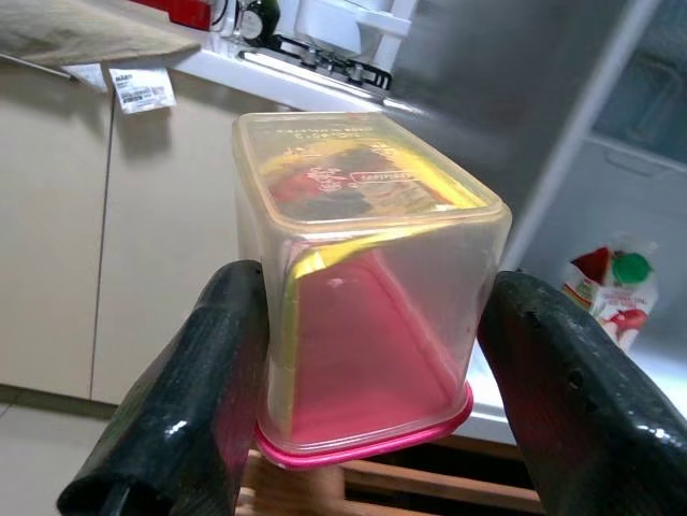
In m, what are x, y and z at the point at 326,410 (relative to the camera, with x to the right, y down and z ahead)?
(-0.004, 0.035, 0.097)

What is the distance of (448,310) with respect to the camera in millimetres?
91

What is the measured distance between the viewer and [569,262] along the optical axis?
0.42 m

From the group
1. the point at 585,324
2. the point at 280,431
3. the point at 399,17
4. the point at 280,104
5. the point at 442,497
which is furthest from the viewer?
the point at 399,17

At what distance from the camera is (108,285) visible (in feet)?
2.44

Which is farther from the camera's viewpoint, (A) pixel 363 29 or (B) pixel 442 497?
(A) pixel 363 29

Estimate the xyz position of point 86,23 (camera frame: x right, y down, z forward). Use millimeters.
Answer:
(-325, -287, 548)

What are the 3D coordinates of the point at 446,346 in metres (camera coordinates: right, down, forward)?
(0.023, 0.021, 0.096)

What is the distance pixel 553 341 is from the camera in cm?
6.9

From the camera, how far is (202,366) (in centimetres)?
6.0

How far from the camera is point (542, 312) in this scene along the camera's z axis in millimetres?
75

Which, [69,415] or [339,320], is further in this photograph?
[69,415]

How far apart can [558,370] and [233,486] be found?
0.05m

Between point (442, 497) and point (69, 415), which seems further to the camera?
point (69, 415)

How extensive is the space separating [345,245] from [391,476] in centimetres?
25.4

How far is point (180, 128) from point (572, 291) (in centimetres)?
55.0

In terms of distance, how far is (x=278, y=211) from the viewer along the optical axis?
0.280 ft

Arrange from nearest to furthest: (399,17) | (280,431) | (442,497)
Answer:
(280,431) < (442,497) < (399,17)

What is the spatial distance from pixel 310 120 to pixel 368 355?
3.32 inches

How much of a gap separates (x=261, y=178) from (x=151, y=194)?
0.64m

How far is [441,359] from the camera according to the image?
3.86 inches

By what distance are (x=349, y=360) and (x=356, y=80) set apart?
0.81 m

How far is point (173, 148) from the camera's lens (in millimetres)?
645
